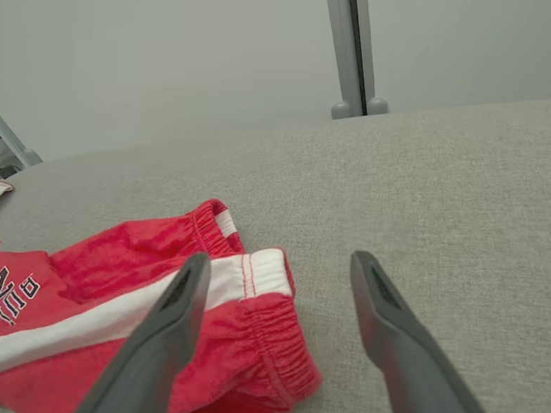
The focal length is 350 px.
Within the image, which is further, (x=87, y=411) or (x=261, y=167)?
(x=261, y=167)

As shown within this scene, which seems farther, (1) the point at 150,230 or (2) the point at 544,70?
(2) the point at 544,70

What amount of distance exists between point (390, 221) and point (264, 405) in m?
0.146

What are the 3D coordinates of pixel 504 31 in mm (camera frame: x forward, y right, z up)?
(568, 365, 280)

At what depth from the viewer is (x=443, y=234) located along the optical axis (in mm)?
218

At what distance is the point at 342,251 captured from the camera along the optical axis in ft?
0.742

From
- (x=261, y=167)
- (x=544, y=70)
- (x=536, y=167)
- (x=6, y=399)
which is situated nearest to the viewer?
(x=6, y=399)

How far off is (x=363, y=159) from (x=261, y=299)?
212mm

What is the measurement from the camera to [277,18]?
65.1 cm

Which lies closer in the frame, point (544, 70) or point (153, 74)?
point (544, 70)

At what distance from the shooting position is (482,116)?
1.095ft

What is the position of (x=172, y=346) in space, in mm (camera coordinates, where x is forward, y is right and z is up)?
(74, -23, -31)

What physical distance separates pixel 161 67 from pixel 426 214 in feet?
2.341

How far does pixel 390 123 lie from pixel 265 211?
6.99 inches

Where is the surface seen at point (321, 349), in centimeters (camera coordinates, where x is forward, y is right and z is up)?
(18.0, 2.4, -7.6)

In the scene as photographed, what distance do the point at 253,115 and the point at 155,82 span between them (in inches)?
9.23

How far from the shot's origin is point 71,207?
384mm

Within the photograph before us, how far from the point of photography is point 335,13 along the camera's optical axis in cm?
62.4

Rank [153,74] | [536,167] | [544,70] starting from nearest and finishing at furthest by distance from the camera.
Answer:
[536,167] → [544,70] → [153,74]

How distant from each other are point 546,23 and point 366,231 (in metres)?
0.561

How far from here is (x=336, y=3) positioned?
61.3 cm

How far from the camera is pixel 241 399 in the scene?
14.4 cm

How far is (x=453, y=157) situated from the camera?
11.12 inches
